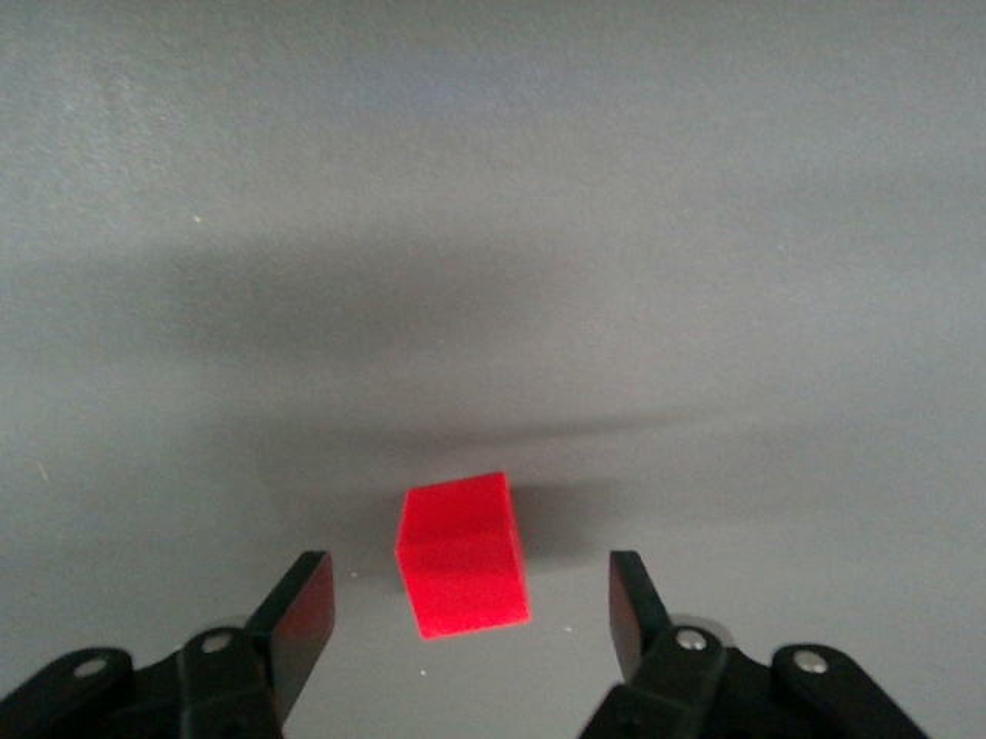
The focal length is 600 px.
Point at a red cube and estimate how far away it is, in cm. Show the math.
Location: (459, 556)
Opposite edges: (446, 482), (473, 631)
Apparent span = √((473 - 446)² + (631 - 482)²) = 151 px
Real span ≈ 4.6 cm
Depth = focal length × real span / apparent span = 600 × 4.6 / 151 = 18.3 cm
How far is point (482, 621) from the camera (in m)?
0.176
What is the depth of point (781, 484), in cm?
20.7
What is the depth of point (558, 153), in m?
0.169
